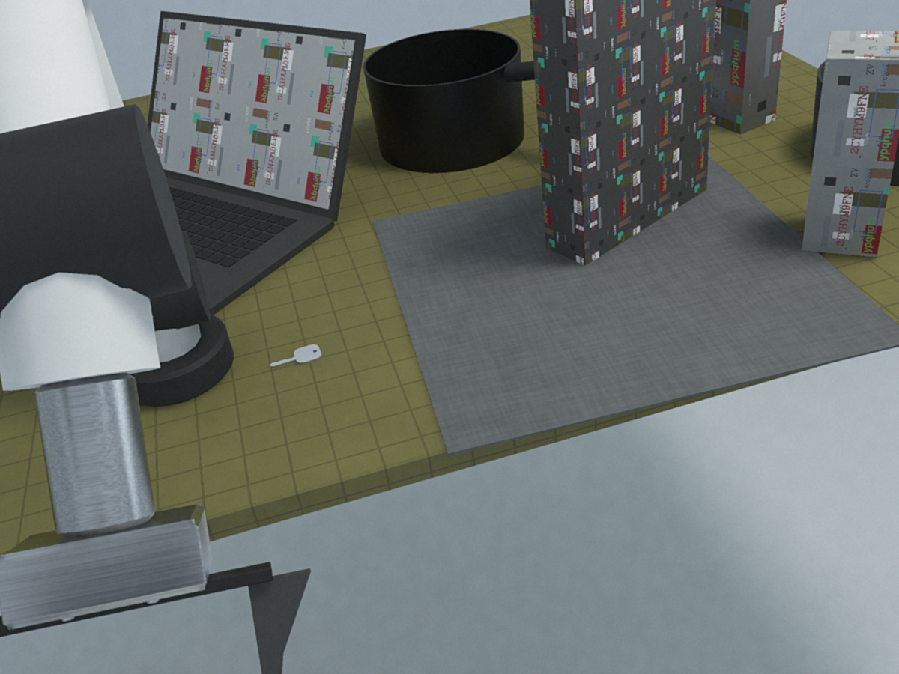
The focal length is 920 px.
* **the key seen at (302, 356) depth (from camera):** 863 mm.
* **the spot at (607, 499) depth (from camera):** 1871 mm.
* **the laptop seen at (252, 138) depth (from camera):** 1121 mm.
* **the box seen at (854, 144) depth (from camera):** 829 mm.
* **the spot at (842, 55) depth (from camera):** 796 mm.
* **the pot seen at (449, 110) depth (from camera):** 1099 mm.
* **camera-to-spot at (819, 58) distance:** 3423 mm.
